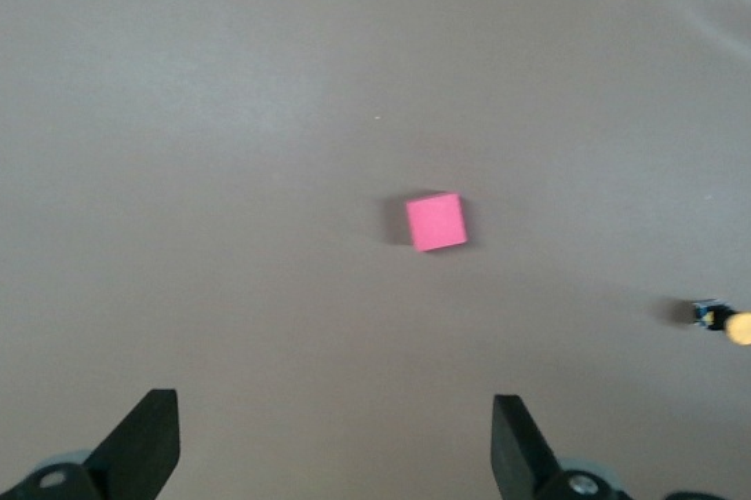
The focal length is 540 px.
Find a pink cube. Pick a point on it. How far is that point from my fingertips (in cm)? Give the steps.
Where the fingertips would meet: at (335, 424), depth ≈ 16.4 cm
Pink cube: at (434, 215), depth ≈ 63.0 cm
Ahead = object depth − fingertip depth = 63.0 − 16.4 = 46.6 cm
Right of the fingertips ≈ 8.7 cm
Down from the fingertips ≈ -7.0 cm
Straight-line distance = √(ahead² + right² + down²) = √(46.6² + 8.7² + (-7.0)²) = 47.9 cm
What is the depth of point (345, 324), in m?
0.702
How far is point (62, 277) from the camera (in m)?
0.706
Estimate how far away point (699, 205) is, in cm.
67.7
